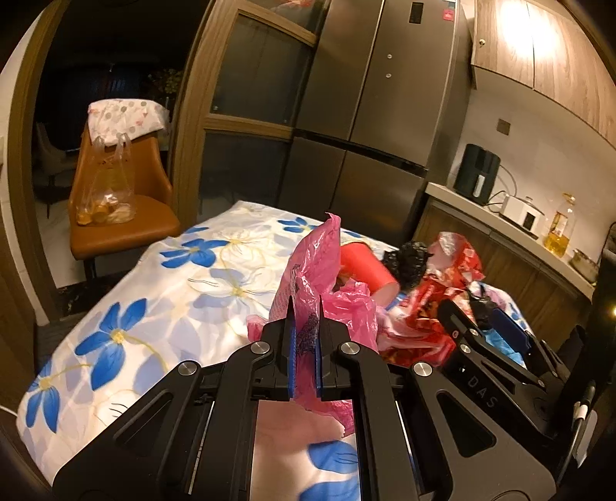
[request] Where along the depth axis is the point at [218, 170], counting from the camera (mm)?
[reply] Approximately 1035 mm.
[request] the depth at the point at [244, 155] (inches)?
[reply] Around 43.2 in.
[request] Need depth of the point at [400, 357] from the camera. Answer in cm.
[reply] That's 18.8 cm.
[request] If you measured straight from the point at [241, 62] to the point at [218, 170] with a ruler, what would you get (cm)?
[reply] The distance is about 54.4 cm.
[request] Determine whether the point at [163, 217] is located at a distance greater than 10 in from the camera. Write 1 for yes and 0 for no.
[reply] 1
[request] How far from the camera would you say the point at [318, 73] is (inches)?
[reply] It's 38.0 in away.
